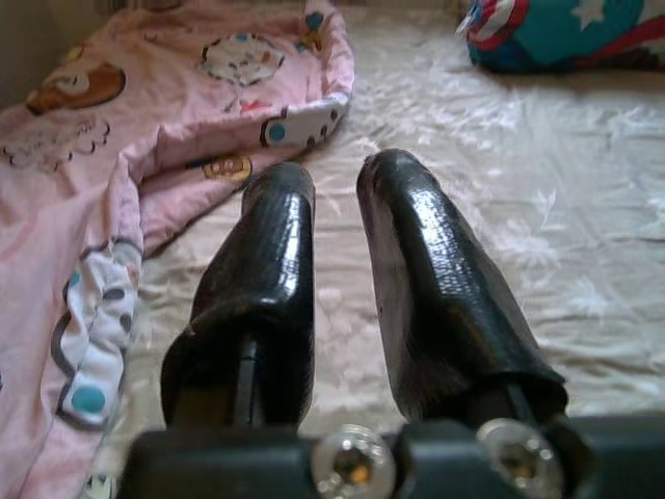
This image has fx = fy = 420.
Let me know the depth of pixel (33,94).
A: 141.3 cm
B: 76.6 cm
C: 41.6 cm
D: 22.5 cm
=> B
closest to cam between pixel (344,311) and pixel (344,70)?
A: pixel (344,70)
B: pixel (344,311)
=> B
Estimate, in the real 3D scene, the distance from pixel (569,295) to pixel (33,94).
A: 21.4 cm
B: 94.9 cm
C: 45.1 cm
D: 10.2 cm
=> B
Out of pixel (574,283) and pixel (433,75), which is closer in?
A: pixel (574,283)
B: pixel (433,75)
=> A
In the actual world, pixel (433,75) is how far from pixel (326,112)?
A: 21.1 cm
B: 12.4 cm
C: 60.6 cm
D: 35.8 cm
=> D
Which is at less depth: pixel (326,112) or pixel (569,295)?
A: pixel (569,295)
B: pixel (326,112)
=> A
